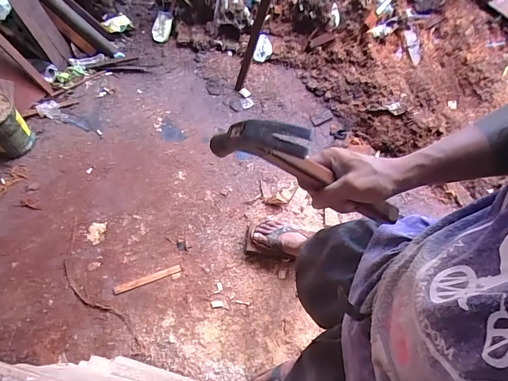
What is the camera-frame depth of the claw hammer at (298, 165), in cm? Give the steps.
Edge pixels: (210, 139), (399, 215)
Actual size across the view ≈ 25.2 cm
Size in pixels = sqrt((399 - 210)^2 + (215 - 139)^2) = 204 px
Focal length ≈ 340 px
Distance = focal length * actual size / size in pixels = 340 * 25.2 / 204 = 42.0 cm
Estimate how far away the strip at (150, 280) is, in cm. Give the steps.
Edge pixels: (113, 291), (181, 267)
Actual size across the view ≈ 25.9 cm
Size in pixels = sqrt((181 - 113)^2 + (291 - 267)^2) = 72 px
Distance = focal length * actual size / size in pixels = 340 * 25.9 / 72 = 122.3 cm
